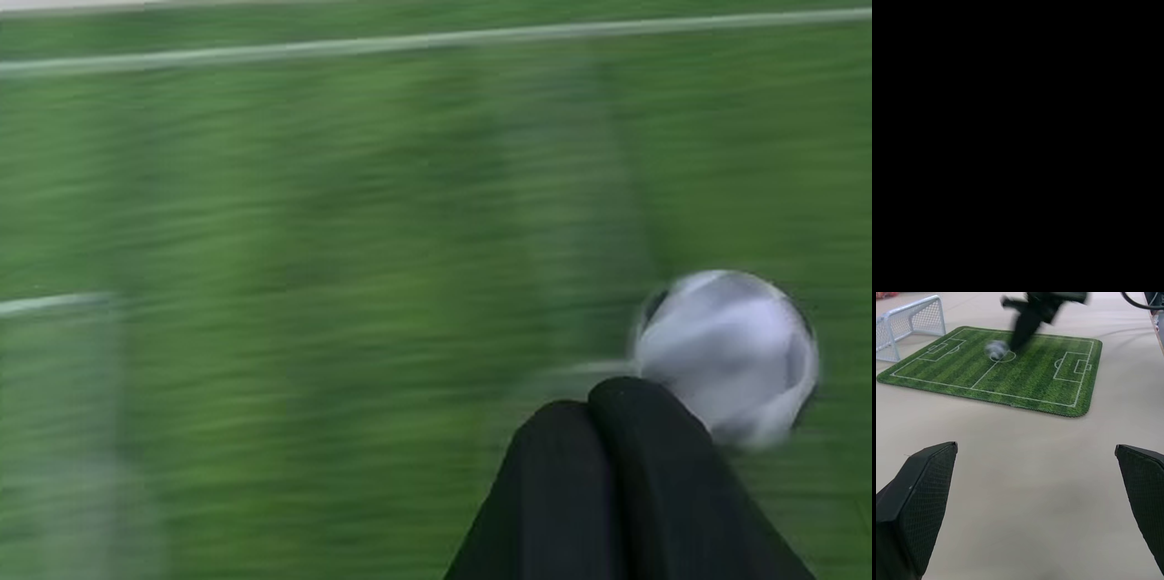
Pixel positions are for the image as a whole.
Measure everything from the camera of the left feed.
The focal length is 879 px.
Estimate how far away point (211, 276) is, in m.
0.129
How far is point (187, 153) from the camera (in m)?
0.140
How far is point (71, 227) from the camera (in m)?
0.132
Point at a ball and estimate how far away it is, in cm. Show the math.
Location: (731, 355)
Edge pixels: (661, 296), (801, 409)
Size in pixels = sqrt((801 - 661)**2 + (409 - 296)**2) = 180 px
Actual size ~ 2.5 cm
Depth = focal length * actual size / size in pixels = 879 * 2.5 / 180 = 12.2 cm
